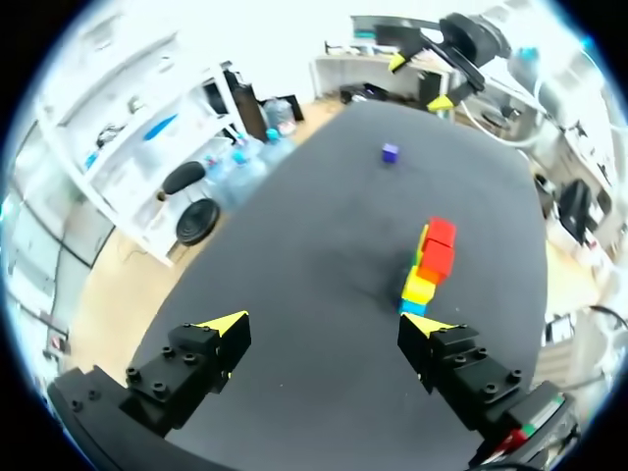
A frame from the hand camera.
> What depth does the camera see the point at (385, 246) at? (Unit: m)
0.324
> If I'm looking through this camera, how far away is the purple cube @ (392, 152)? (Unit: m)
0.409
> Can you tell me which is farther away, the point at (167, 134) or the point at (253, 394)?
point at (167, 134)
> Tell me how far into the scene the point at (265, 302) sits, measured from the camera. (Unit: m)
0.299
> Report the depth value at the point at (425, 316). (Unit: m)
0.254
> Estimate how far from the lens the point at (340, 390) is. (Unit: m)
0.218
> How far are the point at (265, 302) and the purple cube @ (392, 152) from each other? (Unit: m)
0.392
> Guess how far the point at (243, 112) is from the lens. (Unit: m)
1.417
